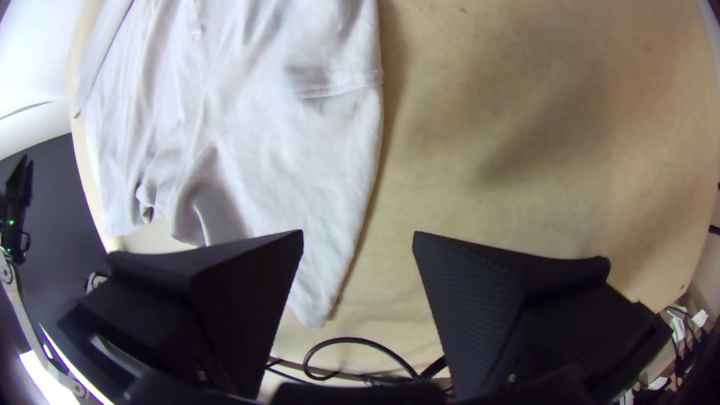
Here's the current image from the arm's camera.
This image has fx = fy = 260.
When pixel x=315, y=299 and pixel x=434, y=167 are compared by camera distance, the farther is pixel x=315, y=299.
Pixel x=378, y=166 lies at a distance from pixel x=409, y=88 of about 4 cm.
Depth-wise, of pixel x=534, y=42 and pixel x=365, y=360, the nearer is pixel x=534, y=42.
